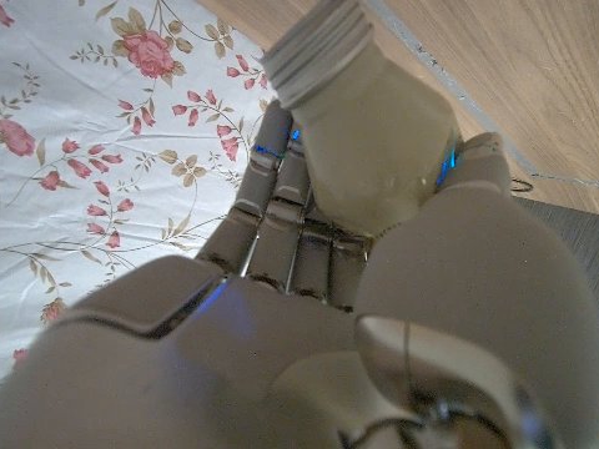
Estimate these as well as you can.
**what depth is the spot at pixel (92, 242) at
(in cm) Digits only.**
42.9

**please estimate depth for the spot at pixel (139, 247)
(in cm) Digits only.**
46.0

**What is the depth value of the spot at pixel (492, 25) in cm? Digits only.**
21.7

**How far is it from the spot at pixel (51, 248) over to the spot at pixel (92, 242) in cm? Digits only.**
4.7

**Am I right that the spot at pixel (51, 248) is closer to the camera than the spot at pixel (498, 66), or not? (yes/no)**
no

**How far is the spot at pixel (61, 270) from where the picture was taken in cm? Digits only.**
42.2

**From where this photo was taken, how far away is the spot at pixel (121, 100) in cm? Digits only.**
39.6

